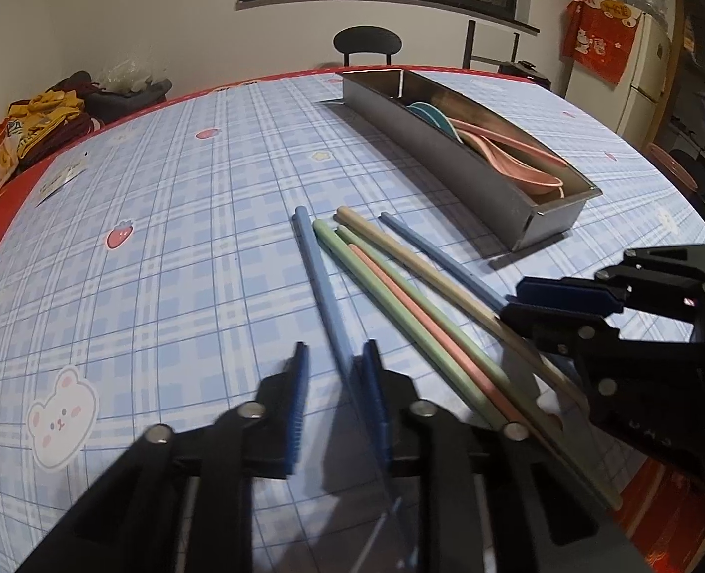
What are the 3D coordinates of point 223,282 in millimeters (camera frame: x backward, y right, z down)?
(-156, -70, -2)

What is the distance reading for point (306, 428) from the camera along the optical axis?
0.372 feet

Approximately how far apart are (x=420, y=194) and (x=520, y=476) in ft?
0.62

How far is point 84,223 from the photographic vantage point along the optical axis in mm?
189

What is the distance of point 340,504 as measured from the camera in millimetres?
95

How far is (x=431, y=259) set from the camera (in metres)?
0.17

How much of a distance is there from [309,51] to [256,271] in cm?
122.2

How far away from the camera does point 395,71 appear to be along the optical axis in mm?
311

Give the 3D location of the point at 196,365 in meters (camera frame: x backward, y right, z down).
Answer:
(-0.126, -0.072, 0.037)

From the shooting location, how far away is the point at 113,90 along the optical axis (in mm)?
562

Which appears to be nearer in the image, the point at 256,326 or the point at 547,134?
the point at 256,326

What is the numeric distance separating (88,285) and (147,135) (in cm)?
25.5

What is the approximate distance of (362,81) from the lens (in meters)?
0.31

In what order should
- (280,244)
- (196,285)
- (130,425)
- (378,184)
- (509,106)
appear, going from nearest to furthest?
1. (130,425)
2. (196,285)
3. (280,244)
4. (378,184)
5. (509,106)

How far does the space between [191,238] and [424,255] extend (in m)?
0.15

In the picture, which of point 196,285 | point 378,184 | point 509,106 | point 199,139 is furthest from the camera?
point 509,106

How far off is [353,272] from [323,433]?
0.08 metres

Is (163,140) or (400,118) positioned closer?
(400,118)

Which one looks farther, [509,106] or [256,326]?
[509,106]

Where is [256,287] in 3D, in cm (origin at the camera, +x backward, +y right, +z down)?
(-15.5, -5.0, 0.1)

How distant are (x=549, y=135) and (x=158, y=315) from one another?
471 mm

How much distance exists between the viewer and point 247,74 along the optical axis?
934 millimetres

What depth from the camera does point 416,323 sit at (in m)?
0.14
